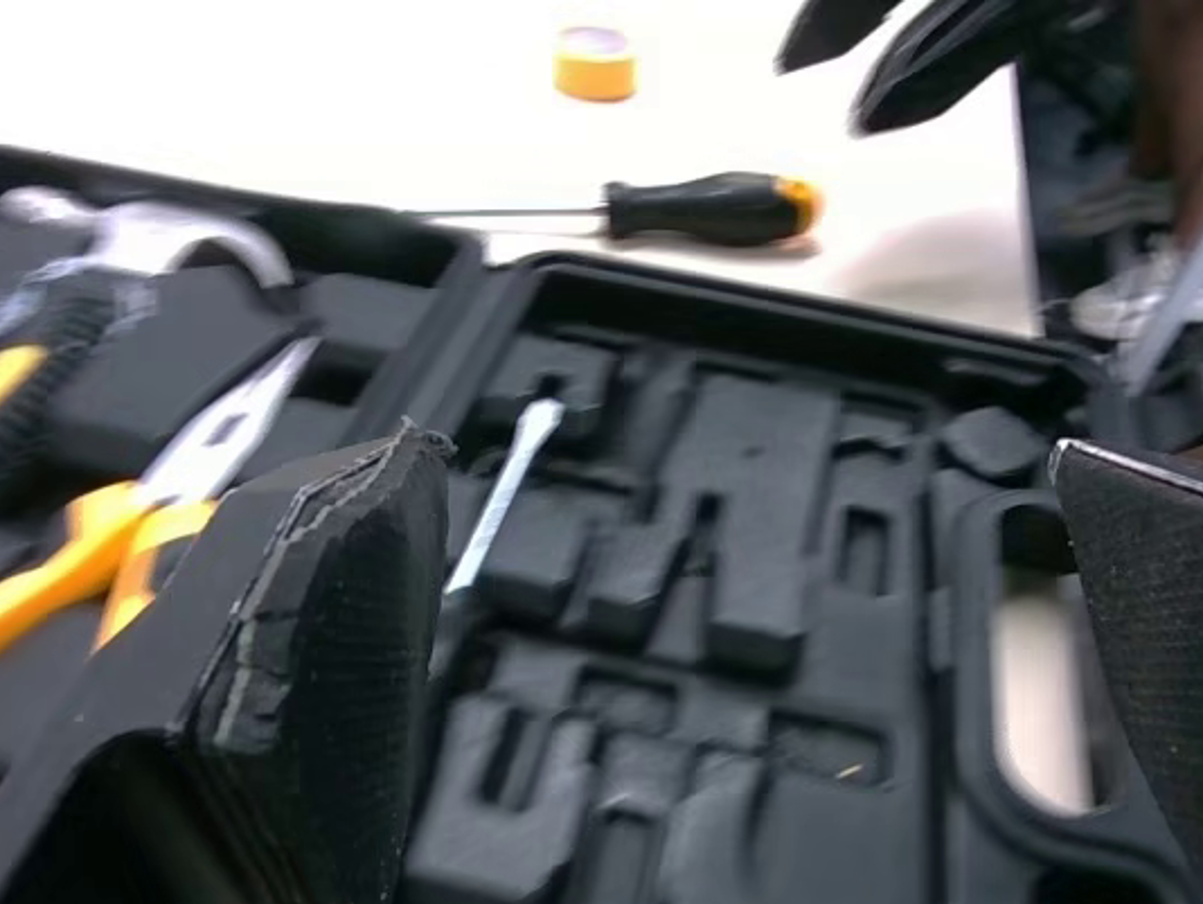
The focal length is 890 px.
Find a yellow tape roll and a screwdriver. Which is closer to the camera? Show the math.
Yellow tape roll: pixel (593, 55), depth ≈ 43.1 cm
Screwdriver: pixel (724, 208), depth ≈ 35.4 cm
Comparison: 35.4 < 43.1
Closer to the camera: screwdriver
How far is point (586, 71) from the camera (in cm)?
43.0
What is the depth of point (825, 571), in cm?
23.9
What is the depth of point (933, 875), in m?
0.185
